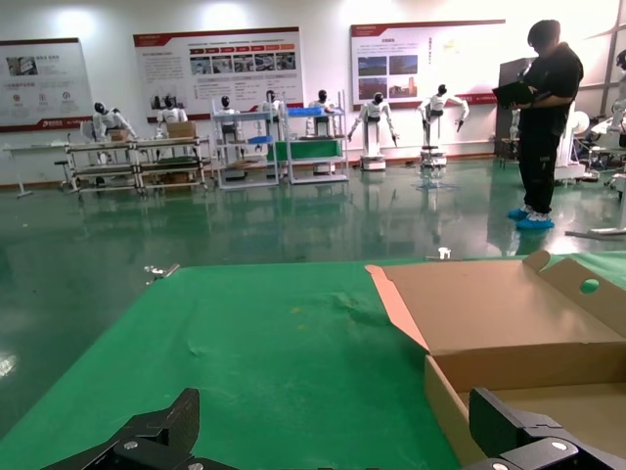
From the camera's point of view, is the spot at pixel x=156, y=379 more than 0.3 meters away? Answer in JSON. -> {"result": true}
What's the camera's distance to the spot at pixel x=85, y=108? Answer in m. Answer in JSON. -> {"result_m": 5.61}
Is it the spot at pixel x=423, y=244 or the spot at pixel x=390, y=186 that's closer to the camera? Answer in JSON. -> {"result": "spot at pixel x=423, y=244"}
Is the spot at pixel x=434, y=199 more in the foreground than the spot at pixel x=25, y=167? Answer in JSON. -> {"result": true}
Give me the direct distance from the spot at pixel x=85, y=108 to the spot at pixel x=610, y=348. Answer in m. Answer in JSON. -> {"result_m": 6.64}
I want to know how far the spot at pixel x=610, y=348 is from the camera. Answer in m. Answer in JSON. -> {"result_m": 0.45}
how far between the spot at pixel x=390, y=186 and the spot at pixel x=156, y=379
Answer in m. Answer in JSON. -> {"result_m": 4.53}
